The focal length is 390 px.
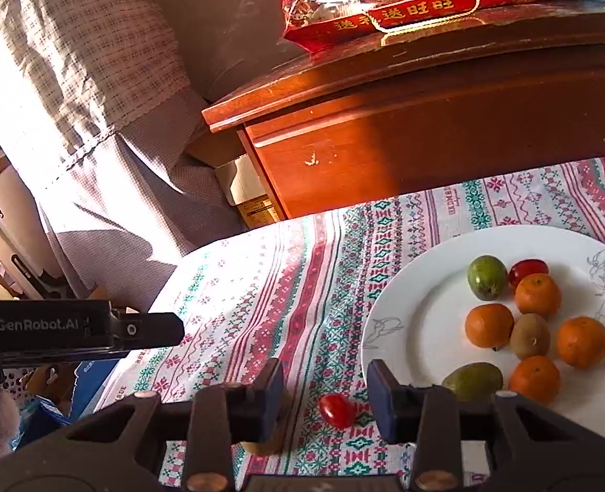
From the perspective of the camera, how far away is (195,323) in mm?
386

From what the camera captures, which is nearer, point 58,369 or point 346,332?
point 346,332

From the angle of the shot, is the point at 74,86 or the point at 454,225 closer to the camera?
the point at 454,225

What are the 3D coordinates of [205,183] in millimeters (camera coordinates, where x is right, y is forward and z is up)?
(-159, 625, 104)

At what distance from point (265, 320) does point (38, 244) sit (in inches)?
25.93

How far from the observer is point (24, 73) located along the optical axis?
456 mm

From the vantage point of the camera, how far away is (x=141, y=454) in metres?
0.063

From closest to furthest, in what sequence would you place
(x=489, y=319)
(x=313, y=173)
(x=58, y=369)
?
(x=489, y=319), (x=313, y=173), (x=58, y=369)

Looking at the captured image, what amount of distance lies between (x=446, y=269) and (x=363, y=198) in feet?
0.534

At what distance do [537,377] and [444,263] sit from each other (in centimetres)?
13.8

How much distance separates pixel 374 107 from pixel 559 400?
302 mm

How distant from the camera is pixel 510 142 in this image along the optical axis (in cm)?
33.9

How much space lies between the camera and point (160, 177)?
592mm

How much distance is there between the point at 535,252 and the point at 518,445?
250 mm

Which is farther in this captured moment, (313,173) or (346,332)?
(313,173)

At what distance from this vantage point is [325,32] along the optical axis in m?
0.533

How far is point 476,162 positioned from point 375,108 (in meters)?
0.116

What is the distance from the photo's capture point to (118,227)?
611mm

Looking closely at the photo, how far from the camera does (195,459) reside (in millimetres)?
61

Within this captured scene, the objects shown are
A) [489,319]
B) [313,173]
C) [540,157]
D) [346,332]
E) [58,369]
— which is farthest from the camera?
[58,369]

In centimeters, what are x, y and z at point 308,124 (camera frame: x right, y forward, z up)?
(0.5, 39.5, 12.8)

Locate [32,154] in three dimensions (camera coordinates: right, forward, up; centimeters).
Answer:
(-45.9, 53.6, 16.3)

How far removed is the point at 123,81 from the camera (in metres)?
0.536
